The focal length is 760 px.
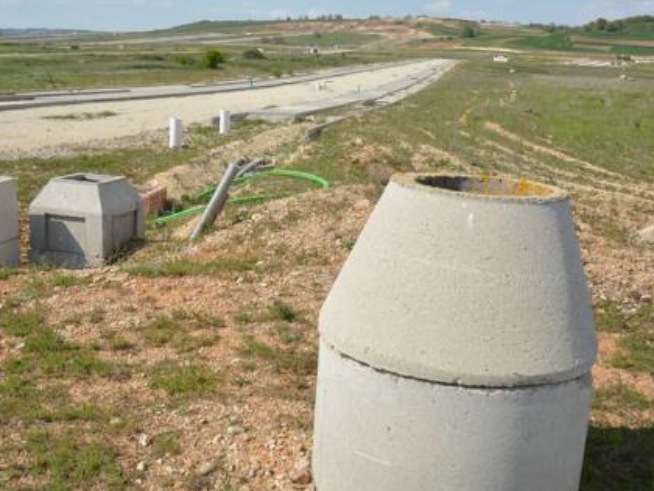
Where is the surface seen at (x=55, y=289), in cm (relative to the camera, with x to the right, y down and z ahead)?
(-318, 51, 879)

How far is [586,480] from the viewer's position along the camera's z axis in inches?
204

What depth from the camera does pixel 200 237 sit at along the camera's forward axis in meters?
11.0

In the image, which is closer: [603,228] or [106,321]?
[106,321]

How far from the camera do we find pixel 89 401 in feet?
19.7

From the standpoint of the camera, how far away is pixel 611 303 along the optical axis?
8.84m

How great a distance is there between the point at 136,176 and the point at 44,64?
160ft

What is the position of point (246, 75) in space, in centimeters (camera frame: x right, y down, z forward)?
(-633, -1338, 5989)

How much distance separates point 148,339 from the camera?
24.1ft

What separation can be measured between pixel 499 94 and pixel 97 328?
42.6m

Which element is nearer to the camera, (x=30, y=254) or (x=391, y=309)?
(x=391, y=309)

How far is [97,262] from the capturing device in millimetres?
10557

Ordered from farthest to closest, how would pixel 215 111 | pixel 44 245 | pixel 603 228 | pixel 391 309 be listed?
pixel 215 111, pixel 603 228, pixel 44 245, pixel 391 309

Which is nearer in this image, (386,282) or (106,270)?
(386,282)

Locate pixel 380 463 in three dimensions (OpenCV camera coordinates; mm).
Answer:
(281, 1144, 4011)

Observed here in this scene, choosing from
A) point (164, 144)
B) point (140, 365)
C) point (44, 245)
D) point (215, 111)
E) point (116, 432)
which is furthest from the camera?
point (215, 111)

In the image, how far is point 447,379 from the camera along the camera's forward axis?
12.4 ft

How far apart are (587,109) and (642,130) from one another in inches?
296

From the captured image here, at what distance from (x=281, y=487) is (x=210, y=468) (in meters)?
0.52

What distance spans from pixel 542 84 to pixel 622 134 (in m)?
27.6

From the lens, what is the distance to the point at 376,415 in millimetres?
3971

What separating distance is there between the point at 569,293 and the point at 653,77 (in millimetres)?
71145

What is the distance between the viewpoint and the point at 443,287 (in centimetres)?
393
